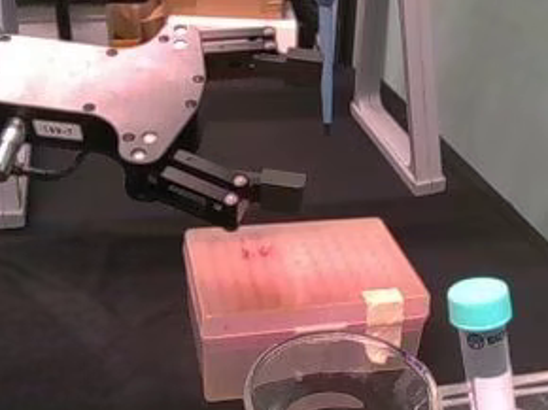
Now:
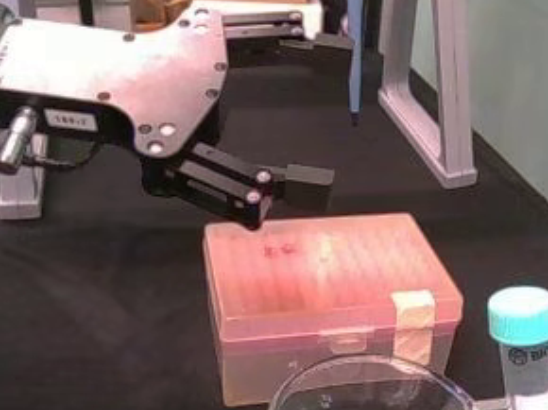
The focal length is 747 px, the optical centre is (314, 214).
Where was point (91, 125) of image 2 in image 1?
[77, 135]
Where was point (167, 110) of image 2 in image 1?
[149, 120]
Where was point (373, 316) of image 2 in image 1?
[345, 313]
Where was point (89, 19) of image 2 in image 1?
[68, 35]
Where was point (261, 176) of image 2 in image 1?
[238, 180]
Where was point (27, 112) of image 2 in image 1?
[16, 122]
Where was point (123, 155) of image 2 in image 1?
[108, 163]
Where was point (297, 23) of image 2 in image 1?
[270, 38]
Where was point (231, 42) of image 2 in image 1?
[208, 56]
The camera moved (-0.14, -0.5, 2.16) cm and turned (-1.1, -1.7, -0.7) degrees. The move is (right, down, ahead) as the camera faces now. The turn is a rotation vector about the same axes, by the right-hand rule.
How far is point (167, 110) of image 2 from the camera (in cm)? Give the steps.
Match in image 1: (149, 120)
Lens distortion: small
Corrected for the turn = (149, 120) rotated by (1.1, 1.7, 0.7) degrees = (173, 104)
Shift in x = 173 − 167 = 6 px, too small to triangulate
Estimated depth ≈ 28.9 cm
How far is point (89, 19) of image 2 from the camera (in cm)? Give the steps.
Match in image 1: (68, 35)
Lens distortion: small
Corrected for the turn = (68, 35) rotated by (1.1, 1.7, 0.7) degrees = (93, 19)
Shift in x = 93 − 89 = 4 px, too small to triangulate
Estimated depth ≈ 118.1 cm
